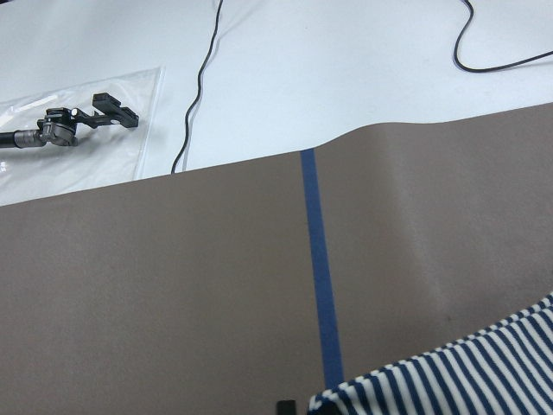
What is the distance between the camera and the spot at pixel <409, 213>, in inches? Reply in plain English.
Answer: The estimated depth of the spot at pixel <409, 213> from the camera is 9.8 in.
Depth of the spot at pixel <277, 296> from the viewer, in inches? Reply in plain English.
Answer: The z-distance from the camera to the spot at pixel <277, 296> is 9.4 in.
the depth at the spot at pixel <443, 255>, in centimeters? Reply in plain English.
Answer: The depth of the spot at pixel <443, 255> is 22.8 cm.
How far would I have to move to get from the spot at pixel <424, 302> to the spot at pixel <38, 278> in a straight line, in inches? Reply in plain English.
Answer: The direct distance between the spot at pixel <424, 302> and the spot at pixel <38, 278> works out to 10.3 in.
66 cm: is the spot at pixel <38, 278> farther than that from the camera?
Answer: No
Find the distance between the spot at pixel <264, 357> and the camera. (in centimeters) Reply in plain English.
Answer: In camera coordinates, the spot at pixel <264, 357> has a depth of 22.0 cm.
